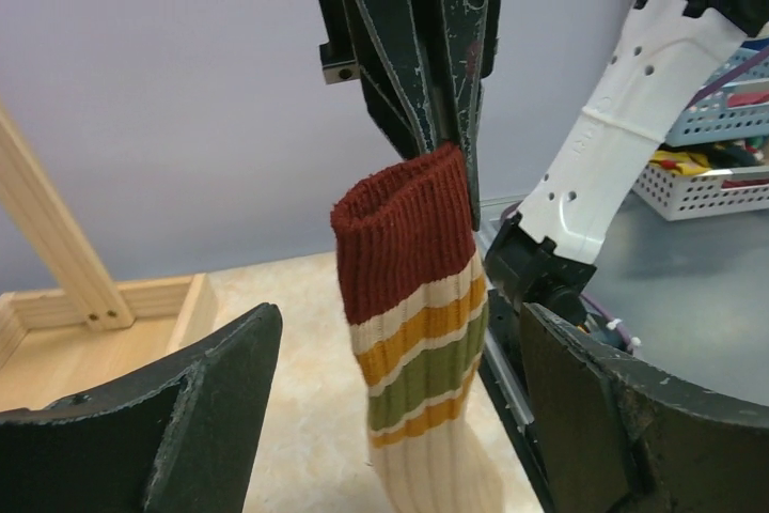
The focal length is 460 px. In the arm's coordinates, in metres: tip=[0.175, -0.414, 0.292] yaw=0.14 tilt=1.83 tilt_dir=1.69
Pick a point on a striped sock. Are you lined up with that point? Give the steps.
Striped sock: pixel (413, 288)
Spot straight below the gripper: (397, 316)
Offset right in the image ~ 0.006 m
Offset up in the image ~ 0.011 m
Image right, in the arm's axes = (cos(yaw), sin(yaw)) = (cos(0.14), sin(0.14)) = (0.990, 0.140)
Image up, in the arm's axes = (-sin(yaw), cos(yaw)) = (-0.140, 0.990)
Move = offset right * image right + offset up * image up = 0.006 * (0.990, 0.140) + 0.011 * (-0.140, 0.990) = (0.004, 0.012) m
Target = tip + move = (0.175, -0.414) + (0.004, 0.012) = (0.179, -0.402) m
Length of the move = sqrt(0.004**2 + 0.012**2) = 0.013 m
Lined up (within 0.02 m)? 0.013 < 0.02, so yes
